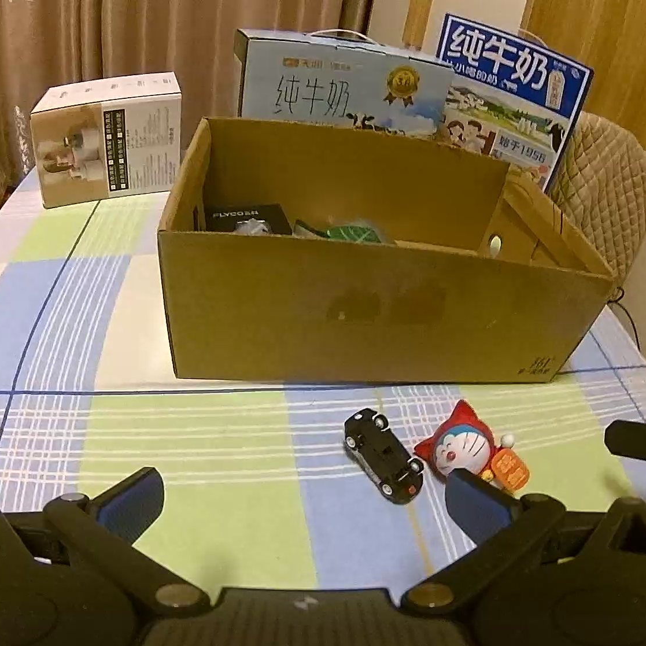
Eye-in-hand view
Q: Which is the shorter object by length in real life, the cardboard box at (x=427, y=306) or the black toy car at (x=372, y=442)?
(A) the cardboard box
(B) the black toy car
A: B
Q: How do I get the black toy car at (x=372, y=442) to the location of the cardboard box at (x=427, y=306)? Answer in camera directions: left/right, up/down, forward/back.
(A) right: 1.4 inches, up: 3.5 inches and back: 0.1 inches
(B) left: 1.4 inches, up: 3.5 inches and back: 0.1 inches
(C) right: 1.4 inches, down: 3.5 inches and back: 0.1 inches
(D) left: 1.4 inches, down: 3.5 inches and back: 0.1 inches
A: A
